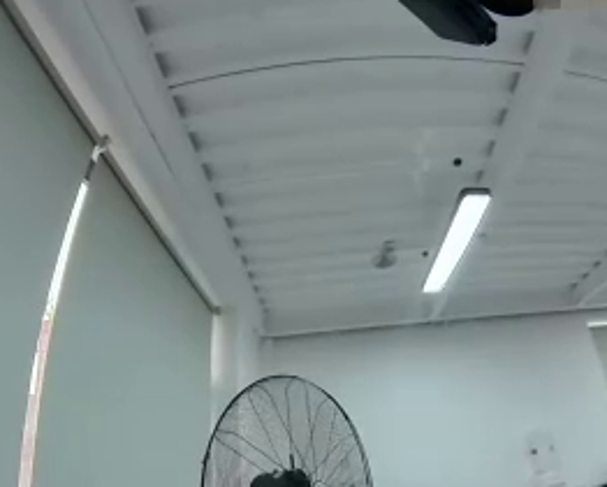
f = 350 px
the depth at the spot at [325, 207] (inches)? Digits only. 105.1
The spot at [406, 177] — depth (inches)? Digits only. 97.8
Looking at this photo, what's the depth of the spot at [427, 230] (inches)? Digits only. 114.5
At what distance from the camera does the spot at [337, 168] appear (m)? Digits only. 2.398
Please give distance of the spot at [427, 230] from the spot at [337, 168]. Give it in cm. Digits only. 101.4
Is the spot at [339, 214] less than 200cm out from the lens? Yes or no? no
